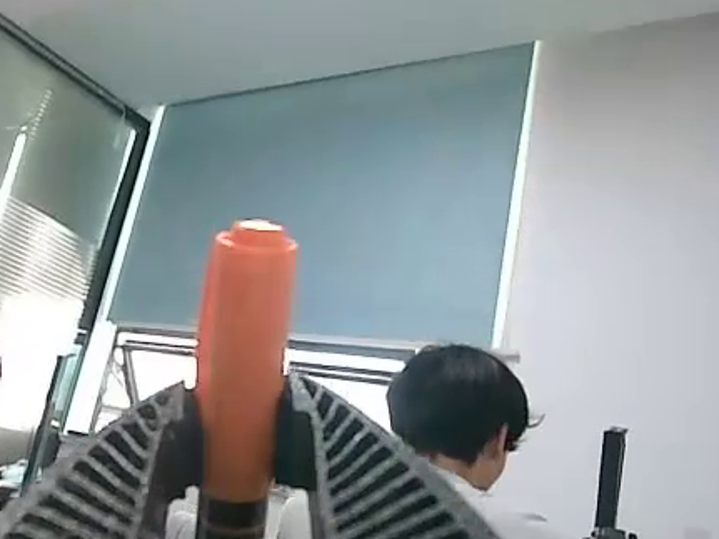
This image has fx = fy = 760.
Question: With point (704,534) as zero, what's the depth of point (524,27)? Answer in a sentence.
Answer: It's 0.74 m deeper.

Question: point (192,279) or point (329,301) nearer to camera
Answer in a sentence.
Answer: Point (329,301) is the nearer one.

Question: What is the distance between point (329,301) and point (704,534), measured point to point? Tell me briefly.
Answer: Approximately 1.48 m.

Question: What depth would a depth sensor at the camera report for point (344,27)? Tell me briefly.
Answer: Depth: 2.93 m.

